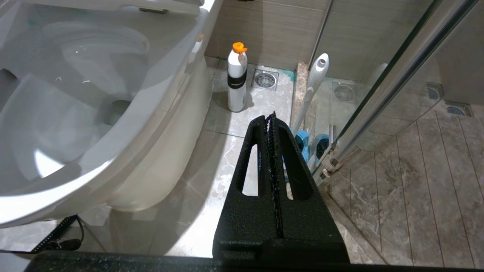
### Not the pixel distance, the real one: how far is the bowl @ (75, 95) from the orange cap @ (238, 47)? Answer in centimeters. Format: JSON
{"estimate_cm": 42.6}

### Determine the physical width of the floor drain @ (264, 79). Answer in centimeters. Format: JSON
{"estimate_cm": 9.8}

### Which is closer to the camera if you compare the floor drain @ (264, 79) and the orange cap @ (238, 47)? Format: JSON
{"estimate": "orange cap"}

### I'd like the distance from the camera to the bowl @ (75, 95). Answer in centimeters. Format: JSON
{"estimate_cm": 58.0}

